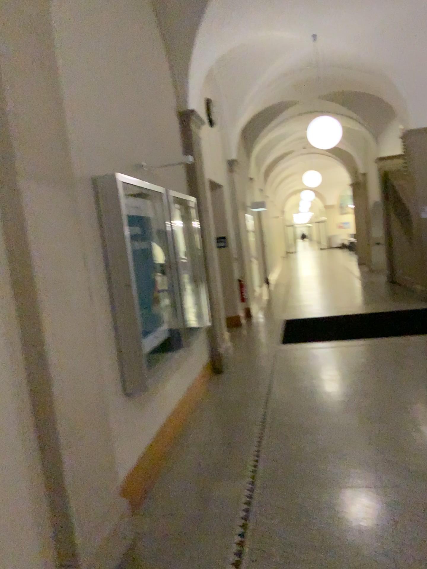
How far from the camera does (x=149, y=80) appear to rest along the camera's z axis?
15.5 feet

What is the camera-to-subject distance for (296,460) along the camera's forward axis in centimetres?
344

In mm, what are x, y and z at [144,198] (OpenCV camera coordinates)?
(-555, -657, 3850)

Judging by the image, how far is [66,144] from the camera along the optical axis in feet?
8.51

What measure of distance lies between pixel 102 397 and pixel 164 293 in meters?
1.57

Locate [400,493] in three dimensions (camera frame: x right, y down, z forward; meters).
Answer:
(1.16, 1.33, 2.91)

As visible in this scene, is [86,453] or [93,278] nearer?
[86,453]

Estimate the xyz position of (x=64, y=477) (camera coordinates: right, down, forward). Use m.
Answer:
(-0.68, 0.92, 2.18)

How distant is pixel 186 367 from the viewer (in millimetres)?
4902

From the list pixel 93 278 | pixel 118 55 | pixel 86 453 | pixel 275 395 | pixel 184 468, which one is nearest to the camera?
pixel 86 453

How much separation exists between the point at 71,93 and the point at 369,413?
3.44m

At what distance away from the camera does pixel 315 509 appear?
283 cm

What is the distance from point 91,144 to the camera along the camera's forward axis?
10.3ft

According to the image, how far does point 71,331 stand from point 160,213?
78.1 inches

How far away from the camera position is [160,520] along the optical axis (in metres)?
2.90

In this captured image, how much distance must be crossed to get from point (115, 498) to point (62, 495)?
537 mm

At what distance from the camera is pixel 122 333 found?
3.14m

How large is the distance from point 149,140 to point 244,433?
280 cm

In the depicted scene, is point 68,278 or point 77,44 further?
point 77,44

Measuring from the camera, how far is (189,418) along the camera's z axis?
4547 millimetres

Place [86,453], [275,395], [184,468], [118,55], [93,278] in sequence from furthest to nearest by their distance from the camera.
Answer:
[275,395] → [118,55] → [184,468] → [93,278] → [86,453]

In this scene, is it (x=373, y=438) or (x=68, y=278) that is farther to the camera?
(x=373, y=438)

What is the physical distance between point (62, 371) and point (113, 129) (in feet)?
6.77
